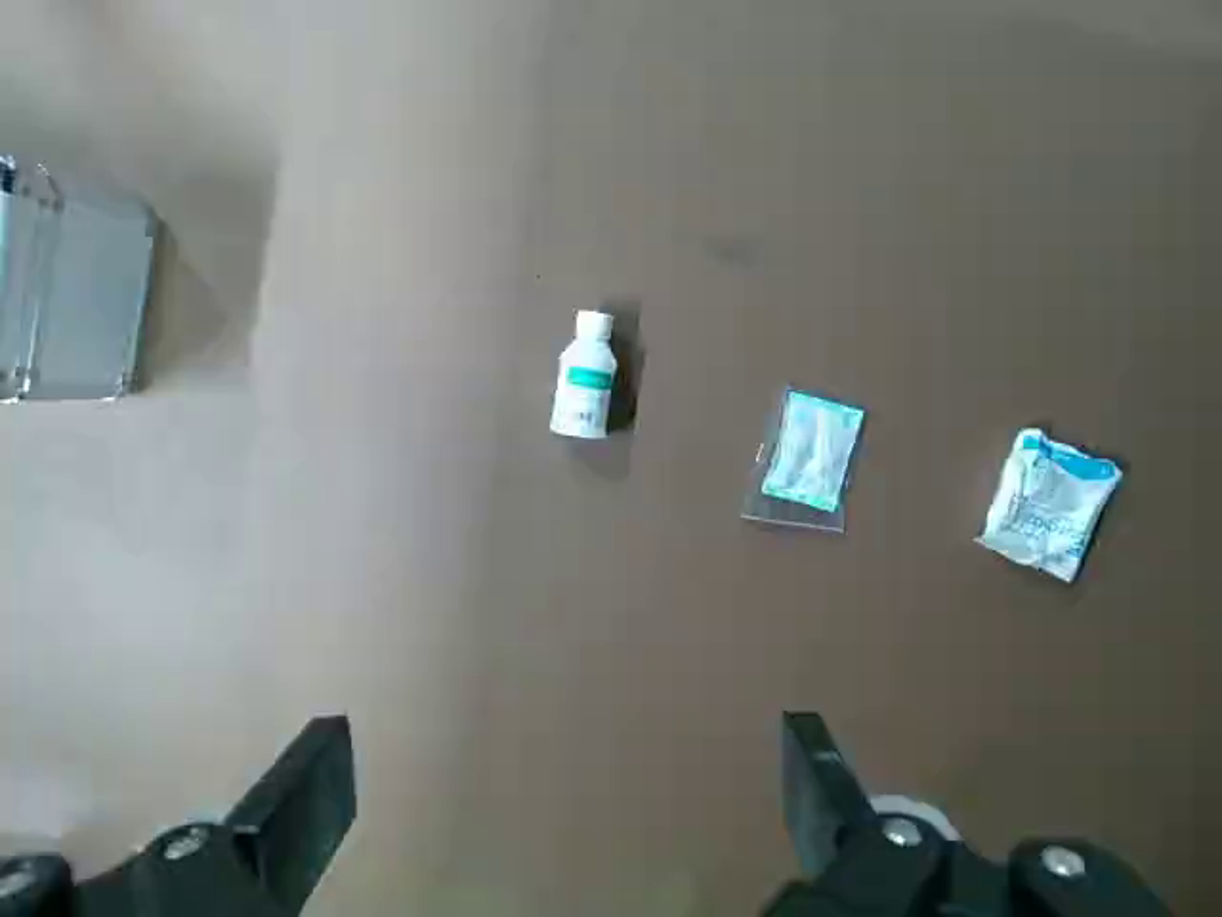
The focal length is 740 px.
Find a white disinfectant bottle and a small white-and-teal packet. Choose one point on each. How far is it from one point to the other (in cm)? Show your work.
White disinfectant bottle: pixel (587, 362), depth ~ 57.7 cm
Small white-and-teal packet: pixel (821, 428), depth ~ 62.1 cm
Offset in the image plane ~ 20.2 cm
Depth offset = 62.1 - 57.7 = 4.4 cm
Straight-line distance = sqrt(offset in the image plane**2 + depth offset**2) = sqrt(20.2**2 + 4.4**2) = 20.7 cm
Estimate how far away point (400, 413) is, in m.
0.624
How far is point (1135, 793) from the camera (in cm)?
65.3
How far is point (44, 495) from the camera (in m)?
0.633
